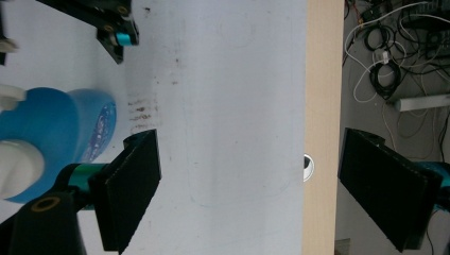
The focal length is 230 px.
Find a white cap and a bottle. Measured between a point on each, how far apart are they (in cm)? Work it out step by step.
White cap: pixel (20, 156), depth ≈ 13.8 cm
Bottle: pixel (56, 130), depth ≈ 16.1 cm
Difference in the image plane ≈ 1.6 cm
Depth difference = 16.1 - 13.8 = 2.3 cm
Distance = √(difference in the image plane² + depth difference²) = √(1.6² + 2.3²) = 2.8 cm
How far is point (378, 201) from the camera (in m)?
0.081
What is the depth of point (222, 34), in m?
0.343
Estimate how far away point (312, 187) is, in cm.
45.6
